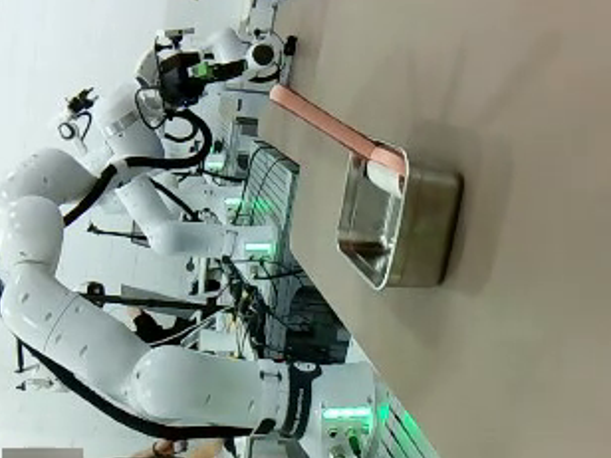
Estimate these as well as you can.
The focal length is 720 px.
**Question:** Need depth of the point at (x=264, y=157) from the camera.
**Answer:** 284.2cm

**Question:** So how far away from us is the pan at (x=401, y=223) in this picture?
**Answer:** 59.4cm

**Question:** The point at (x=441, y=312) vs the point at (x=290, y=201), which is nearer the lens?
**Answer:** The point at (x=441, y=312)

**Question:** Please determine whether the point at (x=425, y=189) is closer to the camera than the point at (x=308, y=193). Yes or no?
**Answer:** Yes

**Question:** What's the distance from my viewpoint to the point at (x=272, y=151)?
**Answer:** 275.6cm

**Question:** Work out how far the point at (x=604, y=115) is from the camera's viewpoint.
**Answer:** 42.8cm

